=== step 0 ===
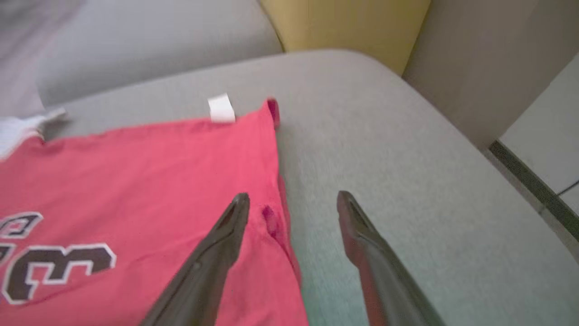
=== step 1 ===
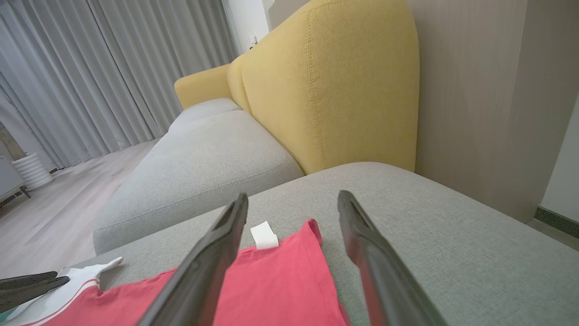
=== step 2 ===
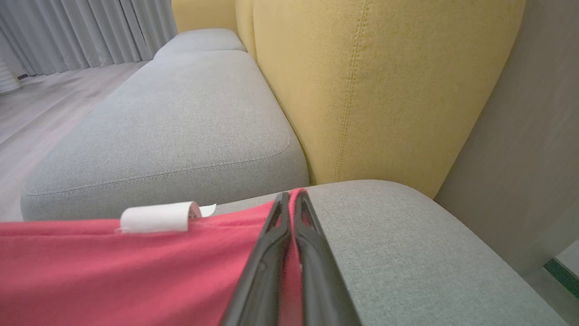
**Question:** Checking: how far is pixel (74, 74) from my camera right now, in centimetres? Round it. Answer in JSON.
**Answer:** {"result_cm": 242}

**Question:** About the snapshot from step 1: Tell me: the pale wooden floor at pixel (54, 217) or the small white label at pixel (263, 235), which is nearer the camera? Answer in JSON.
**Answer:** {"result": "small white label"}

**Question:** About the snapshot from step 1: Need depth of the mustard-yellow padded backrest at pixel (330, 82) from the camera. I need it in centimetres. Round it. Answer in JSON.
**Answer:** {"result_cm": 47}

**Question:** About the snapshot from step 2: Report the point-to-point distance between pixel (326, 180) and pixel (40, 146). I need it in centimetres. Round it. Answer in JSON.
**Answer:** {"result_cm": 164}

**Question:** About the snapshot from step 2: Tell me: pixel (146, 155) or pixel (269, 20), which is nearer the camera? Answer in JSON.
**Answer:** {"result": "pixel (146, 155)"}

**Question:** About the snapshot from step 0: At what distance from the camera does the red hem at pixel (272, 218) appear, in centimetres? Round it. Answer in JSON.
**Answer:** {"result_cm": 17}

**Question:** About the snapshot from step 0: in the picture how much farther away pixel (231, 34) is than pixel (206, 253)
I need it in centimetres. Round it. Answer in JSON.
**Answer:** {"result_cm": 41}

